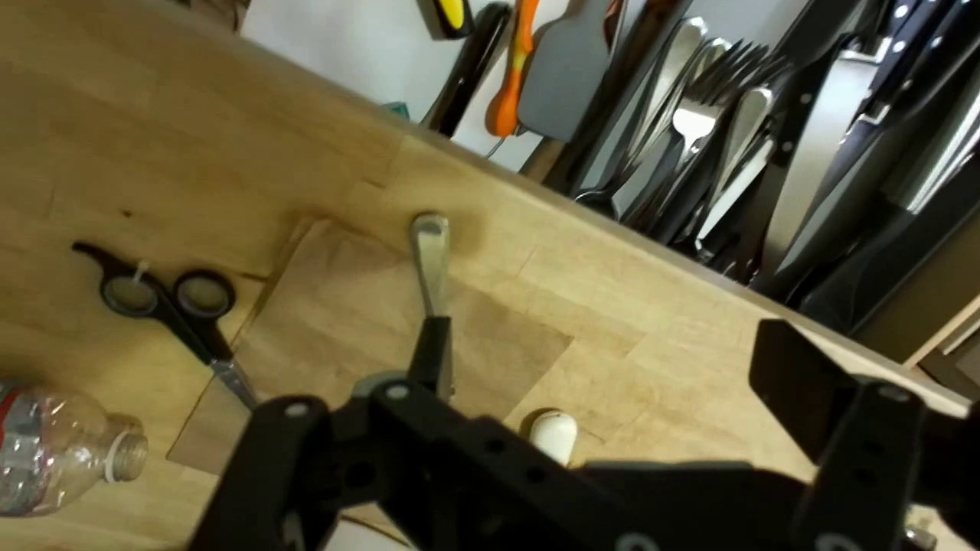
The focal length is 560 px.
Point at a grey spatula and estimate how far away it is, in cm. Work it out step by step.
Pixel: (570, 62)
Opposite edges: (535, 50), (601, 79)
Apparent size = √((601 − 535)² + (79 − 50)²) = 72 px
Physical size ≈ 5.5 cm
Distance = focal length × physical size / apparent size = 560 × 5.5 / 72 = 42.8 cm
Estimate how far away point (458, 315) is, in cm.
31.9
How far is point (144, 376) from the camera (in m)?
0.32
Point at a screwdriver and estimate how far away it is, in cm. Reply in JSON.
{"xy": [505, 127], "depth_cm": 44.5}
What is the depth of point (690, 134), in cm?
45.5
